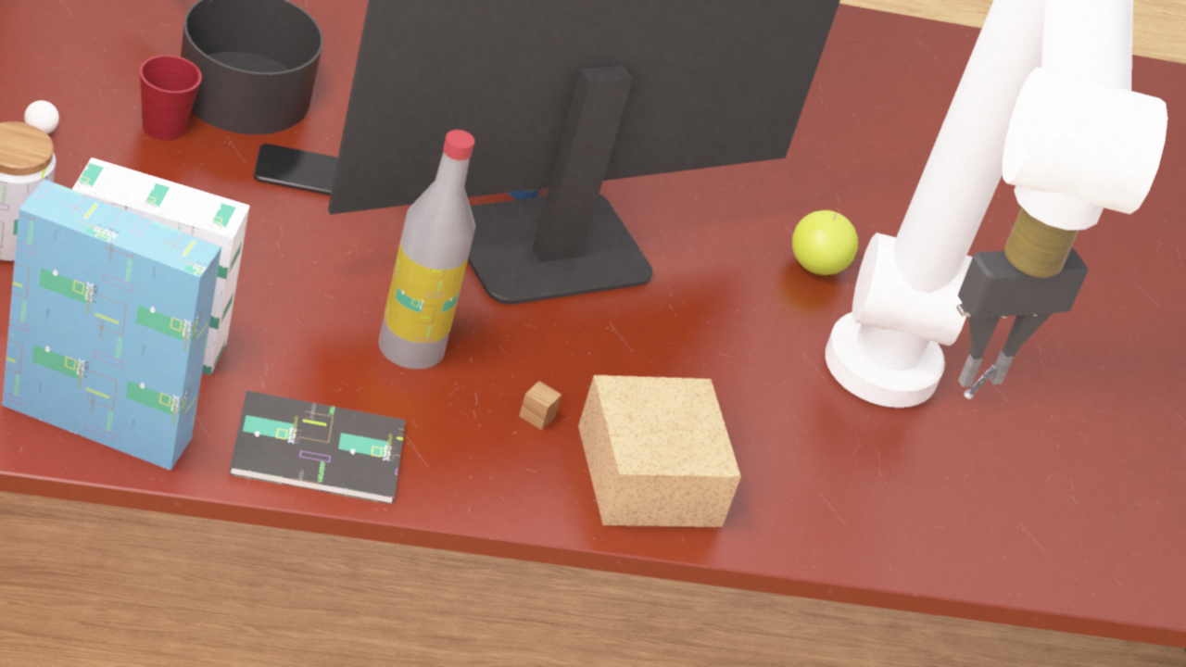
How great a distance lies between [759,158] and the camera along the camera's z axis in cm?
299.1

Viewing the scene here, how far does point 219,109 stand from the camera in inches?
116.47

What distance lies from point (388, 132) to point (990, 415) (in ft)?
2.61

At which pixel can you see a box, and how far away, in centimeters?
[108, 323], 244.1 centimeters

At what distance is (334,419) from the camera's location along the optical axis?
2638mm

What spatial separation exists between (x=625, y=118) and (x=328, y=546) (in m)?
0.99

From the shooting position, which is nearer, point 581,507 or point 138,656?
point 581,507

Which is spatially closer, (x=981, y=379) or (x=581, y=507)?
(x=981, y=379)

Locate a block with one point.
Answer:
(540, 405)

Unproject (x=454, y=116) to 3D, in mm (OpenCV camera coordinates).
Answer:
(-154, -242, 2717)

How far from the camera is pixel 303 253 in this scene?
2842 mm

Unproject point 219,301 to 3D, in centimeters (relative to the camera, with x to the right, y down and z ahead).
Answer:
(-39.6, -3.4, 258.9)

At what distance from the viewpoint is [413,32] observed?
2605 mm

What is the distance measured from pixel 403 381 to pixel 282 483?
0.22 m

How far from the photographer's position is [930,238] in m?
2.73

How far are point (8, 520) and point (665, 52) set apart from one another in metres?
1.26

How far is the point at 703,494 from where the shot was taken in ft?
8.59

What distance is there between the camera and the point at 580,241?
2914mm

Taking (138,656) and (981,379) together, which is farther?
(138,656)
